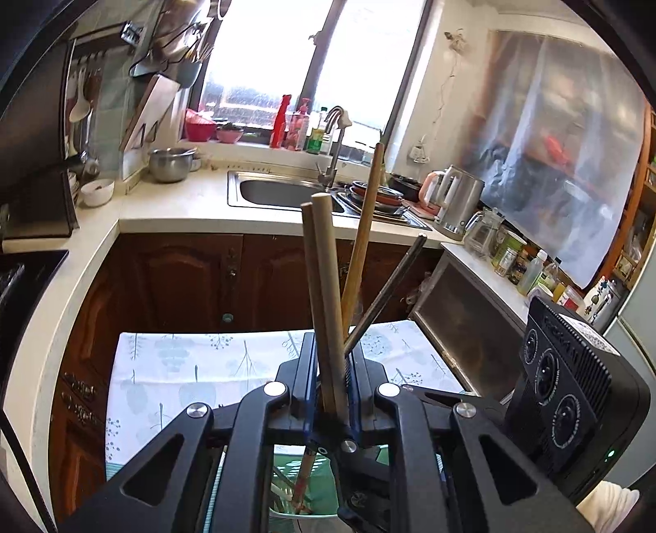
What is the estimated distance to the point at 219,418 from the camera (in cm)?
6.8

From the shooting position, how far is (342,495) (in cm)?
7.4

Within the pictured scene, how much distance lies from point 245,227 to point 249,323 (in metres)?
0.353

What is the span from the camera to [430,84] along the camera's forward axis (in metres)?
0.961

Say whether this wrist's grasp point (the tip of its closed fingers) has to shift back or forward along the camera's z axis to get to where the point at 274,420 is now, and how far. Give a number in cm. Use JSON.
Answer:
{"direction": "back", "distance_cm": 5.9}

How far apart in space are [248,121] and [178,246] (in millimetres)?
785

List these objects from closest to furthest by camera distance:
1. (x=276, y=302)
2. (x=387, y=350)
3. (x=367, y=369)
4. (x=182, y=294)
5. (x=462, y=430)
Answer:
(x=462, y=430) < (x=367, y=369) < (x=387, y=350) < (x=182, y=294) < (x=276, y=302)

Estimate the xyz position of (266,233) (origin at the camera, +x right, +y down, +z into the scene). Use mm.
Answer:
(-157, -117, 647)

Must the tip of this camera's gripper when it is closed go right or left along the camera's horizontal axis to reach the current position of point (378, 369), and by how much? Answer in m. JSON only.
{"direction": "right", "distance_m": 0.021}

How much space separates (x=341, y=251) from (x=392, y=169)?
74.8cm

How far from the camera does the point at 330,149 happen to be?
3.626ft

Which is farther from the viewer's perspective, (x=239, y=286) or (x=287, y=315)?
(x=287, y=315)

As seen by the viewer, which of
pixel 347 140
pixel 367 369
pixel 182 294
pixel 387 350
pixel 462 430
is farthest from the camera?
pixel 347 140

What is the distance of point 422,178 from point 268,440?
1474mm

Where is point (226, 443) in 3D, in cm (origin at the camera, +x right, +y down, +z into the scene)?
(-3.2, 5.2, 6.3)

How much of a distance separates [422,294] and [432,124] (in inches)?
36.29

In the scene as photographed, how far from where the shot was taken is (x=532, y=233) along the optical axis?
2.590 ft

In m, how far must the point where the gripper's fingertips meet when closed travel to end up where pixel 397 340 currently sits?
0.455

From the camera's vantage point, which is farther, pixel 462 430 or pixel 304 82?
pixel 304 82

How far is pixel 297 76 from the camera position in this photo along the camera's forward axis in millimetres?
927

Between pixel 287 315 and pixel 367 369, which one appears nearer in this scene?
pixel 367 369

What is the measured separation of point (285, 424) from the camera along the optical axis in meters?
0.070

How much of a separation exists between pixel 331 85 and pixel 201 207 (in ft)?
3.090

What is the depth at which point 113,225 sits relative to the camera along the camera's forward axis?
424 millimetres

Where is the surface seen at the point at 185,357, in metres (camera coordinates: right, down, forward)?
(-0.233, 0.131, 0.358)

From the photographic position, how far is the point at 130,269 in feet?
1.761

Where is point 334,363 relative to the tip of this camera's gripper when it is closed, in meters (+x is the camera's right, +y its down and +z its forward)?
(0.003, -0.004, -0.043)
